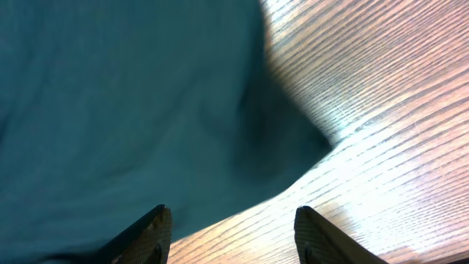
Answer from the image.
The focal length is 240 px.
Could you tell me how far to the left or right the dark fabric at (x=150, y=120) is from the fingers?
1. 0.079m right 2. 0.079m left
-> 2.
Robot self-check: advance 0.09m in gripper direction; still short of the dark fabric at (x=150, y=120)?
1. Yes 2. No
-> 1.
